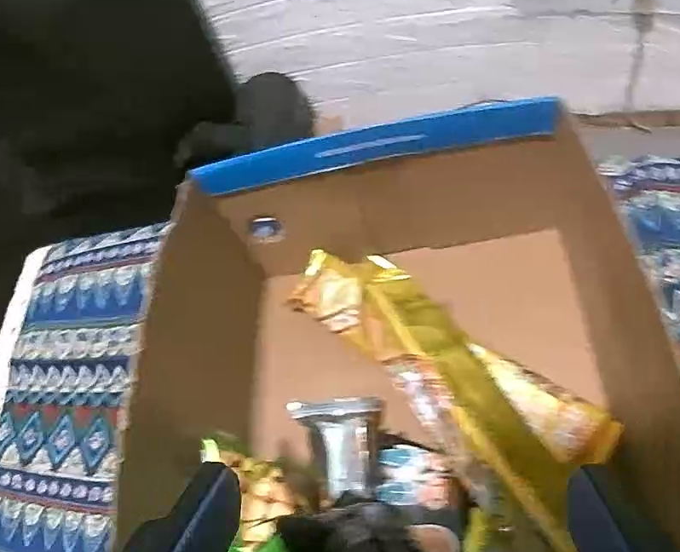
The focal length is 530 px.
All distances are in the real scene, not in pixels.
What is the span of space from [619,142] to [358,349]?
78.0cm

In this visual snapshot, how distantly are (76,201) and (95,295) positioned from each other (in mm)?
183

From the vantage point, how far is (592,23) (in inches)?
28.09

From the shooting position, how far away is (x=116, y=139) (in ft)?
1.937

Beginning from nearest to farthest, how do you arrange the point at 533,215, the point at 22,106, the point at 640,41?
the point at 533,215
the point at 22,106
the point at 640,41

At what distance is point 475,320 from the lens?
1.020 ft

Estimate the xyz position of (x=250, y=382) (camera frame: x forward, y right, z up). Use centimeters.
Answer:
(32.6, -5.7, -6.6)

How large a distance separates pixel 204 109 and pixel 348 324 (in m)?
0.609

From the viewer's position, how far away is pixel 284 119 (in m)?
0.802

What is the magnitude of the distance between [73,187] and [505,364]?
0.489 m

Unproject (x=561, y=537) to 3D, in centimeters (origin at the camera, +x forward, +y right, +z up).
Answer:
(17.2, 8.5, -10.0)

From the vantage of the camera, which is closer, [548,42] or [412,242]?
[412,242]

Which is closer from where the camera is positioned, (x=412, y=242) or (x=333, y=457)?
(x=333, y=457)

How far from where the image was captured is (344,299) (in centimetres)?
30.6

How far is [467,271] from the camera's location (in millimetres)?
332

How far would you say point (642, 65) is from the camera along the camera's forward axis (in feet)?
2.469

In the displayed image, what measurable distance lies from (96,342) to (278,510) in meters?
0.245

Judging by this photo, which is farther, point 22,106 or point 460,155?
point 22,106

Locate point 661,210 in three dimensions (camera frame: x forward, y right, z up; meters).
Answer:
(0.298, 0.209, 0.048)

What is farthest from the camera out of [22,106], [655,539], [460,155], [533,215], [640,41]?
[640,41]

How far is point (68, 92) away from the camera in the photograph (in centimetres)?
50.1

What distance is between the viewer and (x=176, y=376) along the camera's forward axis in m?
0.249

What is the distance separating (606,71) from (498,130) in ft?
2.263
